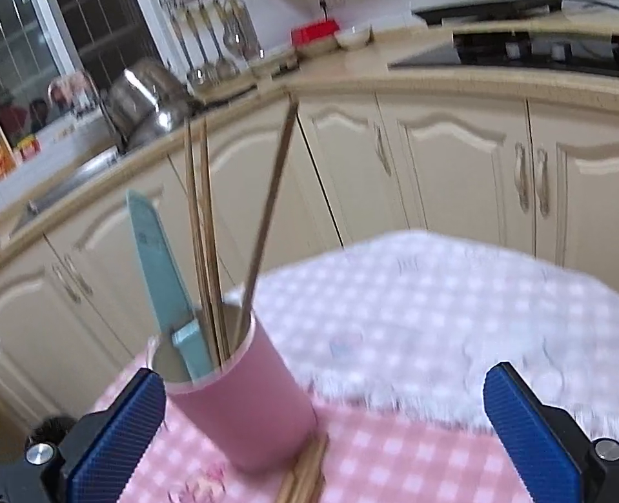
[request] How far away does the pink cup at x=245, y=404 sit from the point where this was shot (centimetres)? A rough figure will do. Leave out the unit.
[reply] 23
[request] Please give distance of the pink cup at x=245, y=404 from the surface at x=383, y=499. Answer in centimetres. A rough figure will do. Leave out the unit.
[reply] 11
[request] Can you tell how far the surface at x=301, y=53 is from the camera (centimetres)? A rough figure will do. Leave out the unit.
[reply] 157
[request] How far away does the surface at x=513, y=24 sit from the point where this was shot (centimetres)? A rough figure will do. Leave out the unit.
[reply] 61
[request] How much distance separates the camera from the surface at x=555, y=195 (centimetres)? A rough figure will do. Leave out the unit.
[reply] 63
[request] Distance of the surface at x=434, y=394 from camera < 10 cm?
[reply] no
